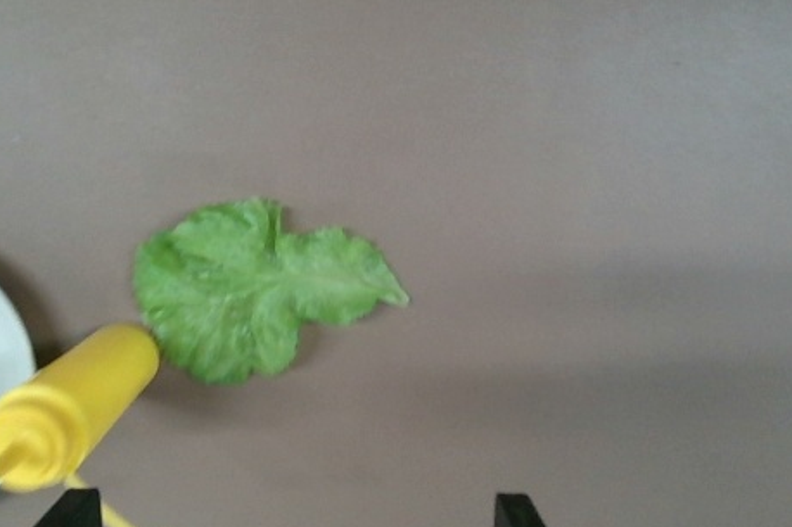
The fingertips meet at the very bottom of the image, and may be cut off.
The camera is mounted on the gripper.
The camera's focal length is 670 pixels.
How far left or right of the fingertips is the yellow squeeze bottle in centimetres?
left: 12.1

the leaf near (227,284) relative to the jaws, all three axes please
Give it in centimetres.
left: 6.3, up: 1.8, forward: 26.2

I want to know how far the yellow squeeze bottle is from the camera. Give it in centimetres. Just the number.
29.2

